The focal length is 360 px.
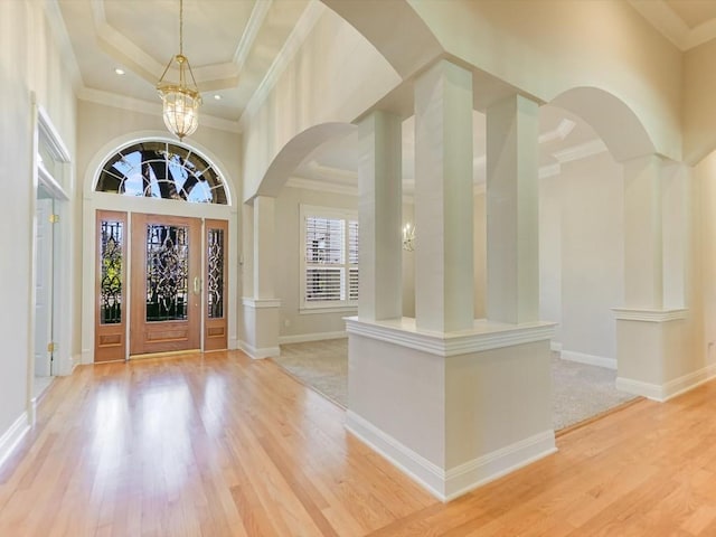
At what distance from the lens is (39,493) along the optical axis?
1987 millimetres

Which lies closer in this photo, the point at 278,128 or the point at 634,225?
the point at 634,225

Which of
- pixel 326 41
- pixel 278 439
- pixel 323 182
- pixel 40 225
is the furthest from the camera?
pixel 323 182

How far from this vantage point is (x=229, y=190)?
5938 millimetres

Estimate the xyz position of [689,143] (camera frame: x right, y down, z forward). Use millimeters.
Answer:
(3445, -1295, 3711)

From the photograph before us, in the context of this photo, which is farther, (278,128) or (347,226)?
(347,226)

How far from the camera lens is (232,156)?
5.96 metres

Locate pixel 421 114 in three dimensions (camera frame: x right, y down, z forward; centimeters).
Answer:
(39, -96, 222)

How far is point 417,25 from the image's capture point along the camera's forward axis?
1.96 metres

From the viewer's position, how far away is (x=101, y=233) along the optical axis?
5.05 meters

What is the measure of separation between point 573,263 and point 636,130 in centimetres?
237

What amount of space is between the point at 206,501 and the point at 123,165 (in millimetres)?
5076

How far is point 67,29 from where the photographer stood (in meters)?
3.74

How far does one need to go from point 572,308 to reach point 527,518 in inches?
166

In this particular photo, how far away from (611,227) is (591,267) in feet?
1.96

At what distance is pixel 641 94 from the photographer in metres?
3.23

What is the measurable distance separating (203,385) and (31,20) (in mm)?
3642

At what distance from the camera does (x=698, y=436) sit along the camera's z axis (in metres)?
2.66

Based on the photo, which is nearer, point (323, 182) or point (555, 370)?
point (555, 370)

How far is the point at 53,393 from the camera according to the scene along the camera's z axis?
371cm

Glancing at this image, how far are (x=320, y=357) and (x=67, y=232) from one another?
12.1 ft

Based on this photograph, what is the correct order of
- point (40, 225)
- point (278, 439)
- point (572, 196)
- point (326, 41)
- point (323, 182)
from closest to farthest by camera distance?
1. point (278, 439)
2. point (326, 41)
3. point (40, 225)
4. point (572, 196)
5. point (323, 182)

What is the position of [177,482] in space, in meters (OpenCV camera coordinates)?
(-1.06, 1.26, 2.10)
